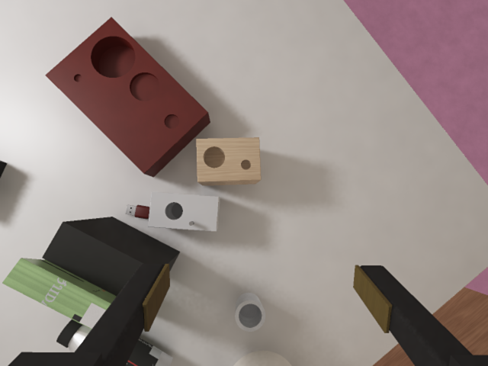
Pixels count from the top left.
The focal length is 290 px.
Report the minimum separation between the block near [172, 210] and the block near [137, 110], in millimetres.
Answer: 23
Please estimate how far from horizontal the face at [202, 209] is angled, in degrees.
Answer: 0
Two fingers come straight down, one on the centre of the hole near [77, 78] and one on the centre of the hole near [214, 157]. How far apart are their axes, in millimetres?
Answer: 188
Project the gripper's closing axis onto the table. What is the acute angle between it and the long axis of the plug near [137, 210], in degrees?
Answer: 9
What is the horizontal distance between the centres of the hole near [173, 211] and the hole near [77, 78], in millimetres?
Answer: 194
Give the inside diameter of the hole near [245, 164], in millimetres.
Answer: 11
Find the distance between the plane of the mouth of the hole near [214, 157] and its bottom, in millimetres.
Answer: 15
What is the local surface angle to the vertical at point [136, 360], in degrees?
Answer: 43
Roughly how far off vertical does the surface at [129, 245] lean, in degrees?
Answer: 0
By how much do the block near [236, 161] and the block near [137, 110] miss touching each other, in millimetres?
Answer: 18
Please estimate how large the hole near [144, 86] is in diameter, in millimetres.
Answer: 35
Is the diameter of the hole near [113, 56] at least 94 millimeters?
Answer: no
